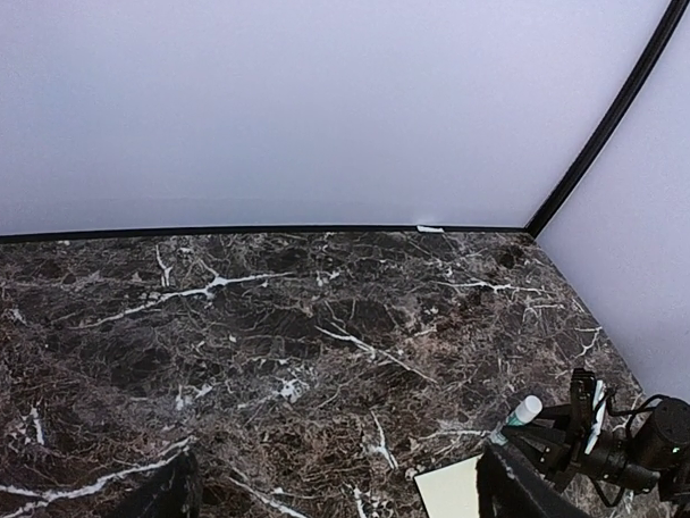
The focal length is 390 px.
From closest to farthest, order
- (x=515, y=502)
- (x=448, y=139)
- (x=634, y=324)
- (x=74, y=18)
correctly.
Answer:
1. (x=515, y=502)
2. (x=74, y=18)
3. (x=448, y=139)
4. (x=634, y=324)

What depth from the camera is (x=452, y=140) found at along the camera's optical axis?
616mm

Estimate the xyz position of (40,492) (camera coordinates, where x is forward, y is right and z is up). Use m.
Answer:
(0.221, -0.262, -0.202)

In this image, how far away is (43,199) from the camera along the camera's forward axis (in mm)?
391

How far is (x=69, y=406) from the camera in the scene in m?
0.289

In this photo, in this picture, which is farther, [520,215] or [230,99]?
[520,215]

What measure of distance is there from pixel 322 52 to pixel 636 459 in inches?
23.06

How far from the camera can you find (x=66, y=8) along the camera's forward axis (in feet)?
0.855

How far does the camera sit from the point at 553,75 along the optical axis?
58.5cm

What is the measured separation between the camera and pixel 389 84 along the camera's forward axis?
1.618ft

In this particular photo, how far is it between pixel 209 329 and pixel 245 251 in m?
0.139

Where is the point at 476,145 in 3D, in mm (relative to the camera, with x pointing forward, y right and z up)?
(648, 233, 200)

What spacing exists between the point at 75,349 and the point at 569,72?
0.870 metres

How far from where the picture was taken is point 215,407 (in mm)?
352

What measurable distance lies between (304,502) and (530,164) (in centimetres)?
83.2

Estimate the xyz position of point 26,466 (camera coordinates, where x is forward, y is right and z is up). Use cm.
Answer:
(23.0, -28.2, -18.4)

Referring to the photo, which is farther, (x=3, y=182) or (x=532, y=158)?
(x=532, y=158)

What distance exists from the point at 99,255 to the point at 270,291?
228mm

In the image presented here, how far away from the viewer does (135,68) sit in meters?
0.344

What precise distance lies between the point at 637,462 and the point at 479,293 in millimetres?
387

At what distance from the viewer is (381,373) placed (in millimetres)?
455

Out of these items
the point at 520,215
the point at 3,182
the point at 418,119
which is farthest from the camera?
the point at 520,215

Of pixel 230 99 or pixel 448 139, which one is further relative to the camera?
pixel 448 139
